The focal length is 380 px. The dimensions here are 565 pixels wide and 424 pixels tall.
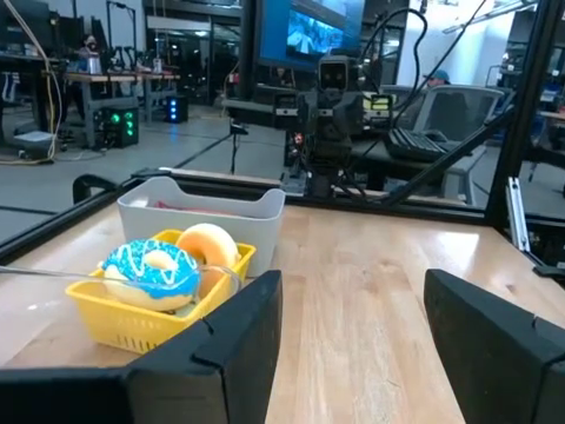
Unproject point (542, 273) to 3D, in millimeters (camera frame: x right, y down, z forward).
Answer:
(393, 94, 539)

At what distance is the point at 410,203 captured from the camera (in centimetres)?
77.4

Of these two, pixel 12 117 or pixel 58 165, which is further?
pixel 12 117

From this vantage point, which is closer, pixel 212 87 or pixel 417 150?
pixel 417 150

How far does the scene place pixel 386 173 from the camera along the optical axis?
1009mm

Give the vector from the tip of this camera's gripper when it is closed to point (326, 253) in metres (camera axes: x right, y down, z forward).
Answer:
(0.046, 0.042, 0.455)

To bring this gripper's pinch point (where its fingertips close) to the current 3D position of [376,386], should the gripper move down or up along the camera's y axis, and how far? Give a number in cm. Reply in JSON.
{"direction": "down", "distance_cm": 13.1}

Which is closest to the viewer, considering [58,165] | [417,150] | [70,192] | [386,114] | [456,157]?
[386,114]

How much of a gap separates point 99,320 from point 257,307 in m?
0.30

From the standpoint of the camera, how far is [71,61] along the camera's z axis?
14.181 feet

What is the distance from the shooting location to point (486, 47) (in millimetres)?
3791

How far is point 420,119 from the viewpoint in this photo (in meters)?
1.65

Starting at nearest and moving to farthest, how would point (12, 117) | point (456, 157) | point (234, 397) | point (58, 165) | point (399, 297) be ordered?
1. point (234, 397)
2. point (399, 297)
3. point (456, 157)
4. point (58, 165)
5. point (12, 117)

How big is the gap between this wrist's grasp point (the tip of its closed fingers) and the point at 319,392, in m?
0.24

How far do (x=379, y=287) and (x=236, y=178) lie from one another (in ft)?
1.57

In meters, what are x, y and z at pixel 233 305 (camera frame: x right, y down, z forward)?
(-0.010, 0.020, 0.083)

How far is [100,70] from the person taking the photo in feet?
14.83

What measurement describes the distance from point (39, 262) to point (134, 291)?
0.766ft

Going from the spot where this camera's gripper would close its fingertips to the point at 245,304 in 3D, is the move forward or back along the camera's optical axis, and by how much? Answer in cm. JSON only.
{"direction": "back", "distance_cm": 2.5}

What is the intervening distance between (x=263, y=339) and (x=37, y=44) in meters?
4.72

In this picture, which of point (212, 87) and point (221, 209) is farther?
point (212, 87)

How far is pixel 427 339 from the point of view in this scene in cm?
38.3

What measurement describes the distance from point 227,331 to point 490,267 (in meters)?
0.59

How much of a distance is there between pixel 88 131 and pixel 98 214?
172.91 inches

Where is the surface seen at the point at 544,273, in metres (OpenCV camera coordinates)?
(0.396, 0.093, 0.538)

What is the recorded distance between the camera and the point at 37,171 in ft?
11.80

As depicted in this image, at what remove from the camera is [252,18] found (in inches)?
43.25
